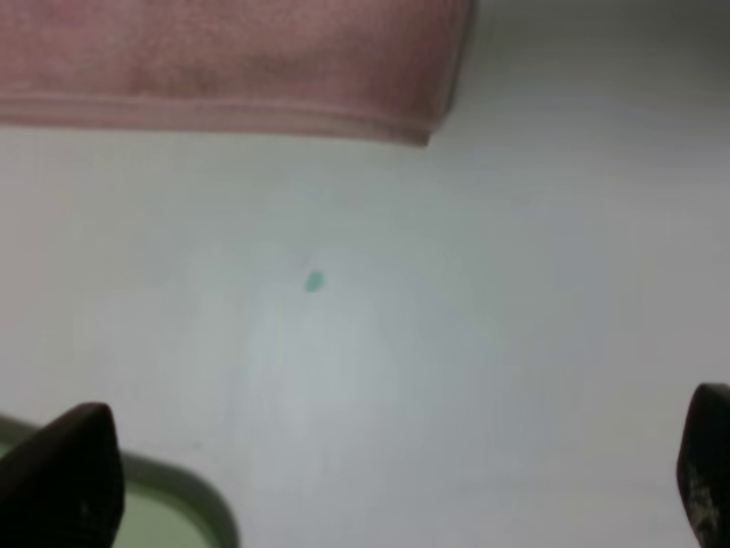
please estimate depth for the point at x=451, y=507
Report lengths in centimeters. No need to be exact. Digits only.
27
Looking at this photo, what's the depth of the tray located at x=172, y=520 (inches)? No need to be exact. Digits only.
11
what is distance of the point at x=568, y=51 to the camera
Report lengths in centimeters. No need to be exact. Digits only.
23
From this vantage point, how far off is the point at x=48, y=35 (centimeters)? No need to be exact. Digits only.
24
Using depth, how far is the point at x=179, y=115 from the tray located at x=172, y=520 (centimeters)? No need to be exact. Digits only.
16
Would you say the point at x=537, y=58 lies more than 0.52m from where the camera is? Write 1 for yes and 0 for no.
0
